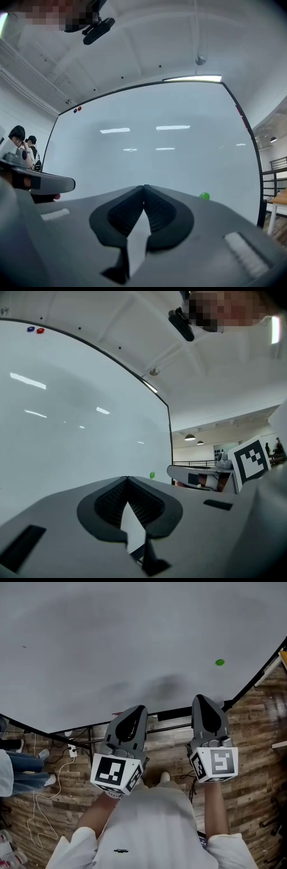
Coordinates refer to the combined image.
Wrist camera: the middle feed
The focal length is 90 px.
**What distance separates point x=191, y=418 from point x=165, y=403? Measure in meters.**
2.21 metres

**Camera-to-point x=191, y=418 range? Measure in meters.**
2.43 metres

**Point x=155, y=360 farther than point x=165, y=403 by? Measure in meters.**
1.21 metres

